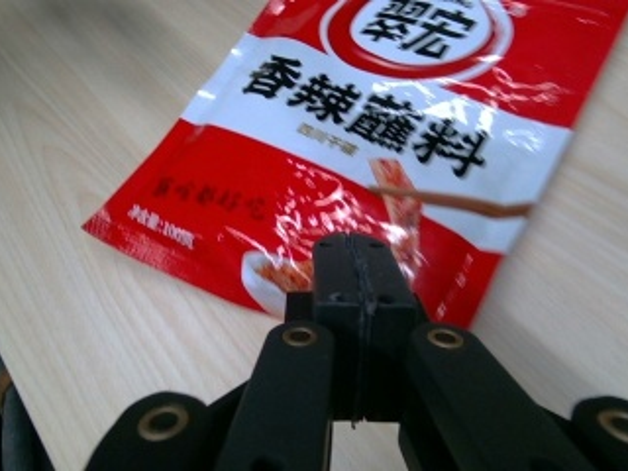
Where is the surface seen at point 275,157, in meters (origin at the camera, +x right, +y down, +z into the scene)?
(-0.015, -0.031, 0.171)

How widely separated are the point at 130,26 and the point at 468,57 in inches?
7.32

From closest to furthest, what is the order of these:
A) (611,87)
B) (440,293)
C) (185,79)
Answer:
(440,293)
(611,87)
(185,79)

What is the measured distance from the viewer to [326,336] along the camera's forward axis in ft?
0.229

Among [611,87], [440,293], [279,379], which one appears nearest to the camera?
[279,379]

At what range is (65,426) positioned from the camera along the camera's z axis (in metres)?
0.166

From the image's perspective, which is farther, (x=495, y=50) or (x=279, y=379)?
(x=495, y=50)

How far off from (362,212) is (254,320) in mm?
59

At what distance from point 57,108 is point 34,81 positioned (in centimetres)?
3.2

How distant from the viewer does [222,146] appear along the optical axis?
0.179 metres

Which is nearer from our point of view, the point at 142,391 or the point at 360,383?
the point at 360,383

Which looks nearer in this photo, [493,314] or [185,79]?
[493,314]

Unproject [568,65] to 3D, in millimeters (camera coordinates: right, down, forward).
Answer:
(103, -69, 174)

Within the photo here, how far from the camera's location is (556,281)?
0.491 ft

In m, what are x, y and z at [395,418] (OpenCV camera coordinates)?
(0.015, 0.033, 0.077)

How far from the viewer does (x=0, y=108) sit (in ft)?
0.793

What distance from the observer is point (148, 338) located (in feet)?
0.565

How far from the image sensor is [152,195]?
179mm

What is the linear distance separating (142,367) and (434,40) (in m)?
0.186

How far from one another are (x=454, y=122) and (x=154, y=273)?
5.51 inches

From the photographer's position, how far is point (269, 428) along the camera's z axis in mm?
51

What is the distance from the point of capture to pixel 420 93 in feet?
0.588

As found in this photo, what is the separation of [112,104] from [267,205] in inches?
4.78
